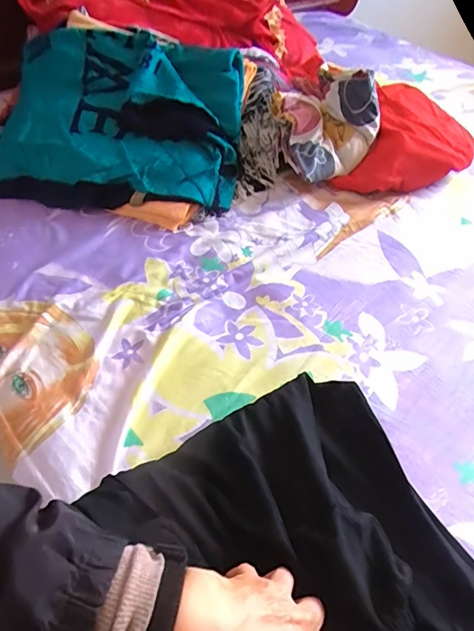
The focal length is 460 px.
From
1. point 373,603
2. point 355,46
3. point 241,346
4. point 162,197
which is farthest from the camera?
point 355,46

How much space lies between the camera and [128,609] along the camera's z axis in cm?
25.2

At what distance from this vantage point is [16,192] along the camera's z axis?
0.735m

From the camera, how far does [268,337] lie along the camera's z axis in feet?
1.871

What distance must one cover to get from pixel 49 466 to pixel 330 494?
0.885 ft

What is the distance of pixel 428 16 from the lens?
60.75 inches

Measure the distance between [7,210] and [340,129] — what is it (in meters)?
0.562

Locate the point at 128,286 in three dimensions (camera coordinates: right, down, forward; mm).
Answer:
(-147, -39, 612)

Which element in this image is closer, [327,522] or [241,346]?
[327,522]

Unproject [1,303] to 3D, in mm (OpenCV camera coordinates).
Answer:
(-303, -16, 581)

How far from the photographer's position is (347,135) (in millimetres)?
769

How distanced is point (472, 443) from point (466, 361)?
4.19 inches

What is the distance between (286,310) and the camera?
1.989 feet

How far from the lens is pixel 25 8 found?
850 millimetres

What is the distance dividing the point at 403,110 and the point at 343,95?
11.4cm

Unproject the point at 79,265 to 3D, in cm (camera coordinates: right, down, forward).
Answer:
(-22.3, -7.0, 64.2)

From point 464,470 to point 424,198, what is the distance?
1.508 ft

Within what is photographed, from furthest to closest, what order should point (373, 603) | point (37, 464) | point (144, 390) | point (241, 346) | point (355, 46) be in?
point (355, 46) > point (241, 346) > point (144, 390) > point (37, 464) > point (373, 603)

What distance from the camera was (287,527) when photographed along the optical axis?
1.284 feet

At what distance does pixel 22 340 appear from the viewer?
1.793ft

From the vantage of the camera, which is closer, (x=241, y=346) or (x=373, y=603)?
(x=373, y=603)

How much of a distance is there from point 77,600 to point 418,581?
28.3 centimetres

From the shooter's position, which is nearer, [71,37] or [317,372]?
[317,372]
